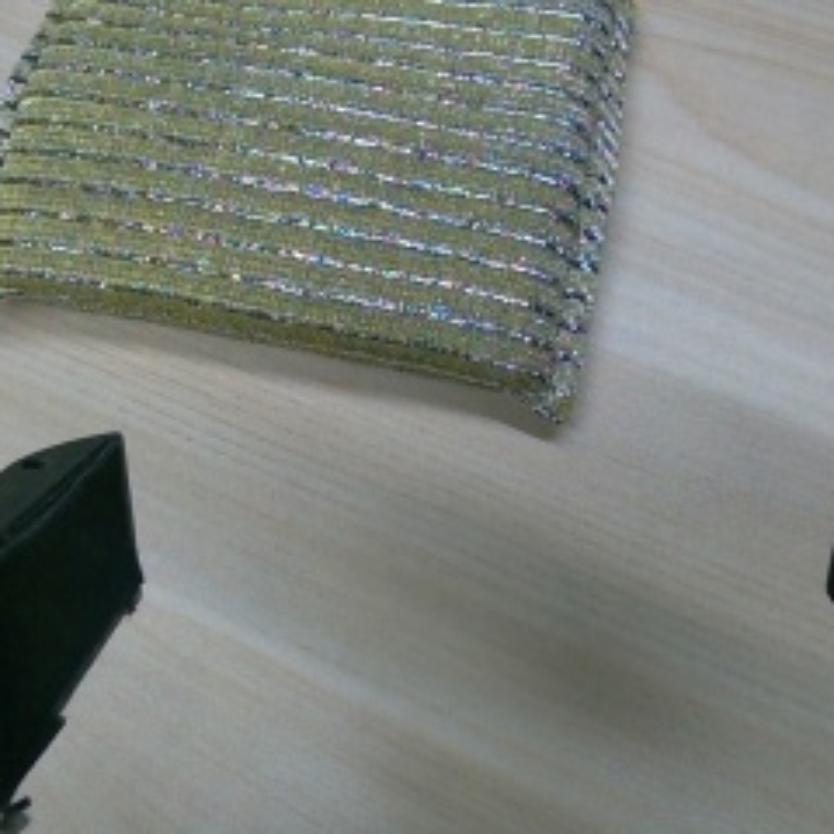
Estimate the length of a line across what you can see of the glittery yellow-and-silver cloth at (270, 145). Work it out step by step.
Physical size ≈ 13.0 cm
Endpoints: (9, 93), (606, 212)
Size in the image = √((606 - 9)² + (212 - 93)²) = 609 px
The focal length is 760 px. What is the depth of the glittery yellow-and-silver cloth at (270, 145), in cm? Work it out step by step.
Depth = focal length · physical size / size in the image = 760 · 13.0 / 609 = 16.2 cm
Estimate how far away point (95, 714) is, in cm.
14.3
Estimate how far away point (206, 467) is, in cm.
15.3
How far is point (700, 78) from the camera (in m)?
0.17
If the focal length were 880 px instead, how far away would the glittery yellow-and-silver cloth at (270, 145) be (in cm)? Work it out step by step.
Depth = focal length · physical size / size in the image = 880 · 13.0 / 609 = 18.8 cm
